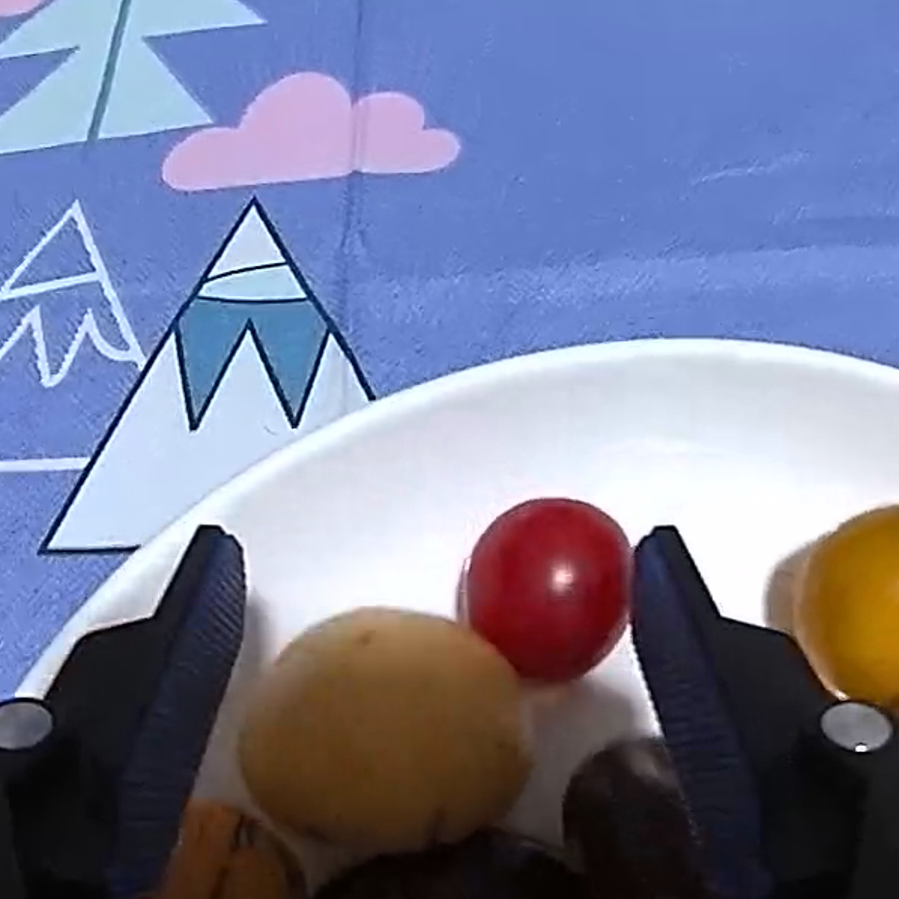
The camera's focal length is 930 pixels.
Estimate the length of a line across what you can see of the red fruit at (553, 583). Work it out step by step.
Actual span ≈ 3.1 cm
Endpoints: (492, 524), (614, 642)
Span in pixels = √((614 - 492)² + (642 - 524)²) = 170 px
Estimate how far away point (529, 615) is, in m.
0.152
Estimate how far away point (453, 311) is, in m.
0.231
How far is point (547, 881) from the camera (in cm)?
12.0
